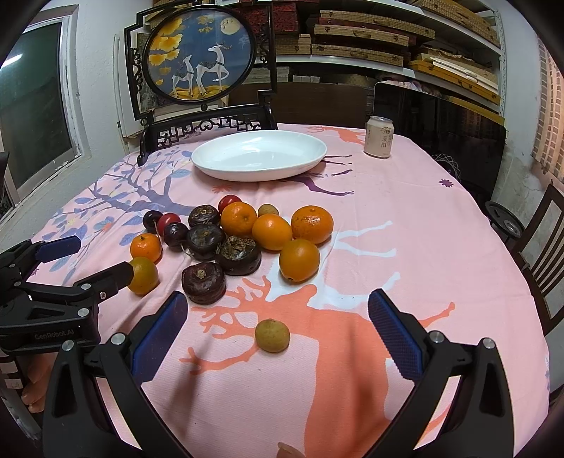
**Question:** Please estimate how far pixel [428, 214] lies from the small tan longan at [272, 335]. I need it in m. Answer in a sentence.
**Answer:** It's about 0.268 m.

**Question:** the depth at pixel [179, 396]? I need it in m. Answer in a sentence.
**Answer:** Pixel [179, 396] sits about 0.107 m away.

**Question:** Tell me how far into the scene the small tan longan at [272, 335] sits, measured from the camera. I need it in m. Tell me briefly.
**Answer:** About 0.133 m.

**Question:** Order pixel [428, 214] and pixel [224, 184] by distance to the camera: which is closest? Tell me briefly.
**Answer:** Closer: pixel [428, 214]

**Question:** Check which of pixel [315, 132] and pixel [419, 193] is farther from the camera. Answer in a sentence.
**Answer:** Pixel [315, 132] is the farther one.

